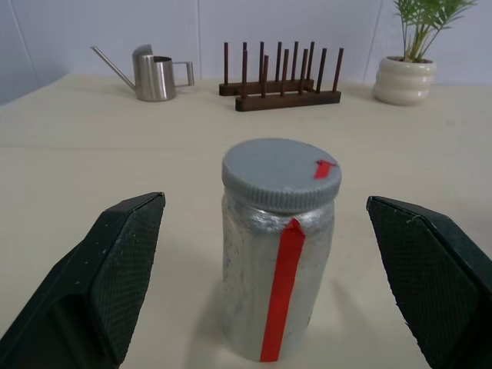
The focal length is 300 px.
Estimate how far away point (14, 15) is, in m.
0.690
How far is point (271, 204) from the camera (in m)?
0.103
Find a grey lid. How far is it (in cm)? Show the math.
Position in the image: (269, 172)
Edges: (222, 175), (340, 175)
Size in pixels = 340 - 222 = 118 px
Physical size: about 4.4 cm
Depth = focal length * physical size / size in pixels = 300 * 4.4 / 118 = 11.2 cm
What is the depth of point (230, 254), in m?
0.128
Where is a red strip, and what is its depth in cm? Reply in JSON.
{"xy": [293, 237], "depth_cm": 10.9}
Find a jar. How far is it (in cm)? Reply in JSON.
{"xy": [280, 182], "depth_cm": 10.6}
